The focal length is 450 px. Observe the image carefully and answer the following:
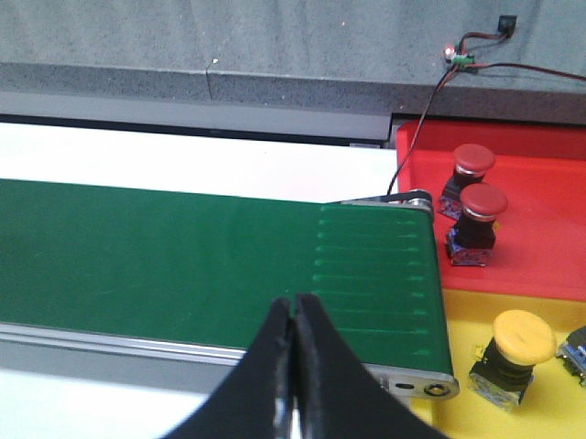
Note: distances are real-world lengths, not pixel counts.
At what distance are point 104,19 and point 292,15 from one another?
0.875 feet

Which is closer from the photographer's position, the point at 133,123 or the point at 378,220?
the point at 378,220

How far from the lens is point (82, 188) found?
0.420m

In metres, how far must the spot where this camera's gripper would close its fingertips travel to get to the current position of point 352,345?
0.195

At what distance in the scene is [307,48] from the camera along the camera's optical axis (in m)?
0.569

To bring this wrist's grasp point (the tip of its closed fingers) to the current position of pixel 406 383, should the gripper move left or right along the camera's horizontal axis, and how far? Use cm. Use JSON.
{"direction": "right", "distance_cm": 7.0}

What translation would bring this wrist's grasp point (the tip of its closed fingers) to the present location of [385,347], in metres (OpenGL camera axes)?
(0.060, -0.059, -0.180)

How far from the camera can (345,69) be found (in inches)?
20.64

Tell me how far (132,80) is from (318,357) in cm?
53.6

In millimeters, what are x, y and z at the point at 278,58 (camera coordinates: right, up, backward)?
(-14, 184, -550)

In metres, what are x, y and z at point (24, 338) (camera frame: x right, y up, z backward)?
(-0.186, -0.091, -0.319)

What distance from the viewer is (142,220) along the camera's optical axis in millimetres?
387

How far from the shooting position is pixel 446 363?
287mm

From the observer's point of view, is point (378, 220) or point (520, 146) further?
point (520, 146)

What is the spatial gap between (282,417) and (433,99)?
0.494 m

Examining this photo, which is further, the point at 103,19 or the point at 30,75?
the point at 103,19

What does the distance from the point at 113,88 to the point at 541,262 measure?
51.5 centimetres

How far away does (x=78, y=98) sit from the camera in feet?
1.945

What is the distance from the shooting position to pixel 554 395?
0.341 metres

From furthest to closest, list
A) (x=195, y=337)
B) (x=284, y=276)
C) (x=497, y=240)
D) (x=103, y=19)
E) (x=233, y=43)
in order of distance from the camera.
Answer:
(x=103, y=19) > (x=233, y=43) > (x=497, y=240) > (x=284, y=276) > (x=195, y=337)

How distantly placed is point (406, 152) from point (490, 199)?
0.470 feet

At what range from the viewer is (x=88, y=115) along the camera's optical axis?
2.017 ft

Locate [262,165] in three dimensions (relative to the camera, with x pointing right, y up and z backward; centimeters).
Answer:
(-3.4, 5.4, -55.4)

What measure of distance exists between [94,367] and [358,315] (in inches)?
8.53

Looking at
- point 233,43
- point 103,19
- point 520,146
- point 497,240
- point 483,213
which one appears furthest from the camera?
point 103,19

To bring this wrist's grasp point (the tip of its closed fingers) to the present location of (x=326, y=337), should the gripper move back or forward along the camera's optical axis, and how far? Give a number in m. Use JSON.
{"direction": "back", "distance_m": 0.025}

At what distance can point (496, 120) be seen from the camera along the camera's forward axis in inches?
20.97
